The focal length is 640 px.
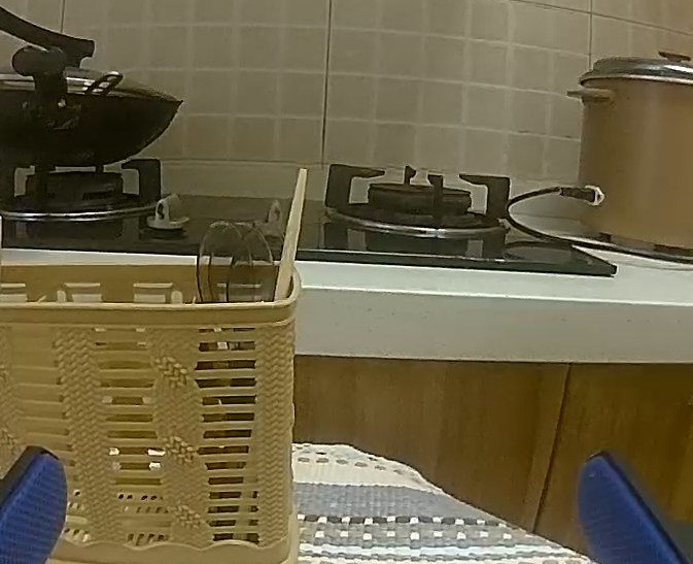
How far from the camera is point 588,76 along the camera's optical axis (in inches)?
31.43

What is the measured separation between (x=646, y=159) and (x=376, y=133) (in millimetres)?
445

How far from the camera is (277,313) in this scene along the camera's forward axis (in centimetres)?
25.9

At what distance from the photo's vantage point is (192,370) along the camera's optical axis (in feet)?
0.855

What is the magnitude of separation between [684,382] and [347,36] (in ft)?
2.425

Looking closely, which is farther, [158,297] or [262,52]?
[262,52]

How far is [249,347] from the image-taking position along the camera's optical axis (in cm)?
26.2

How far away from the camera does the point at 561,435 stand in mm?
505

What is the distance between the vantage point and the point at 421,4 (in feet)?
3.171

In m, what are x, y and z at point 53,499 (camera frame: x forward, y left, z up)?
(0.097, 0.050, -0.038)

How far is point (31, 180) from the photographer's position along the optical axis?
2.327ft

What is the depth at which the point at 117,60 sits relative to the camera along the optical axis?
0.958 meters

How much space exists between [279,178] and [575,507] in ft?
2.271

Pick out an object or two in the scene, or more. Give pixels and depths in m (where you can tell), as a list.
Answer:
- basket (109, 428): 0.264 m
- brown rice cooker (669, 157): 0.700 m
- gas hob (248, 224)
- kitchen counter (535, 299): 0.452 m

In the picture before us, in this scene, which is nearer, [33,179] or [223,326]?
[223,326]

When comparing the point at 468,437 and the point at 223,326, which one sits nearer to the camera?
the point at 223,326

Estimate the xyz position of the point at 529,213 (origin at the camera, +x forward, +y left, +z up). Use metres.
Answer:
(1.027, -0.306, 0.113)

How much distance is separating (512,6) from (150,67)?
2.004ft
